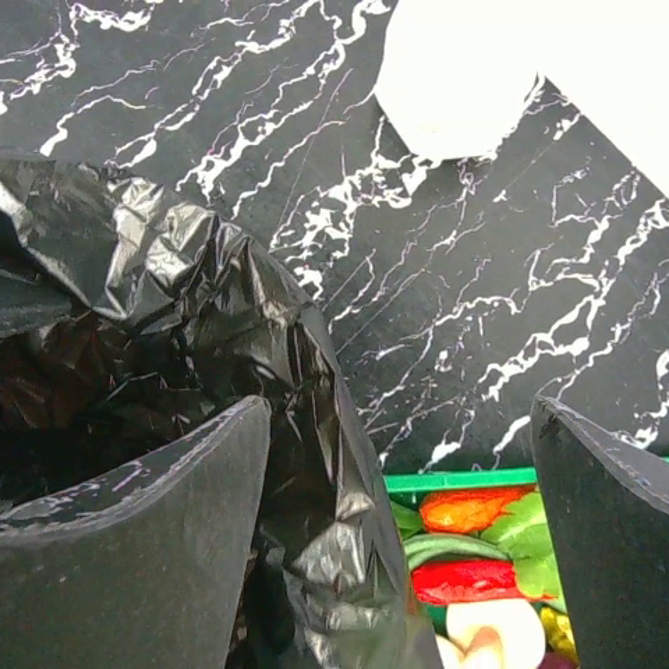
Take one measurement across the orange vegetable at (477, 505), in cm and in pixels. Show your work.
Real size ≈ 3.1 cm
Opposite edges: (476, 490), (479, 530)
Size in the image = √((479 - 476)² + (530 - 490)²) = 40 px
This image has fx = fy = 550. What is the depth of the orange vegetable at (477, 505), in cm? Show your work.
Depth = focal length × real size / size in the image = 550 × 3.1 / 40 = 42.6 cm
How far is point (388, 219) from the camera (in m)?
0.503
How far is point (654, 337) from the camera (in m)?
0.530
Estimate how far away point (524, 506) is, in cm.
42.4
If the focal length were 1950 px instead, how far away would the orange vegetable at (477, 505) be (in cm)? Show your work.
Depth = focal length × real size / size in the image = 1950 × 3.1 / 40 = 151.1 cm
